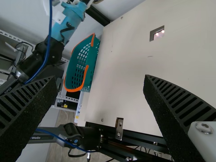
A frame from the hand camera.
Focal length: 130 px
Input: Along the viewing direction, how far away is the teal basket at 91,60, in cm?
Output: approx. 78.6 cm
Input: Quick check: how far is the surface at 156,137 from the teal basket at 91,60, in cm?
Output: approx. 54.0 cm
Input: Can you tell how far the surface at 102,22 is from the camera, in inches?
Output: approx. 33.4 in
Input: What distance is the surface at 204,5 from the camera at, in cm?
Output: approx. 41.4 cm
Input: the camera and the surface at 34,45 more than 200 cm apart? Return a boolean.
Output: false
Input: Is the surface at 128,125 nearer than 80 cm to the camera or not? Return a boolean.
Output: true
